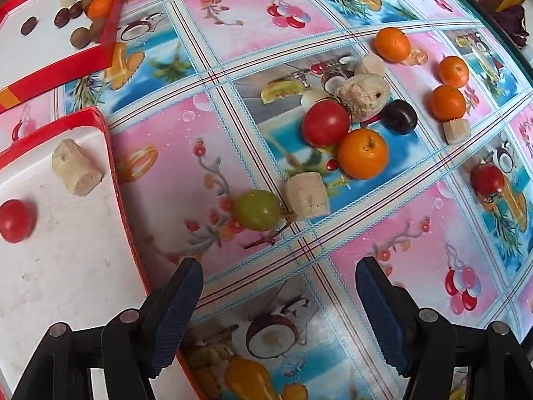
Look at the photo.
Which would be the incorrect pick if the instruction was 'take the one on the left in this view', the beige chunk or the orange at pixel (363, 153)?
The orange.
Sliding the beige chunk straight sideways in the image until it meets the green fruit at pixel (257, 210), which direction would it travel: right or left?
Right.
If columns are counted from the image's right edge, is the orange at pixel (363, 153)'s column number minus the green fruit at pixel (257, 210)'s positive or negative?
Negative.
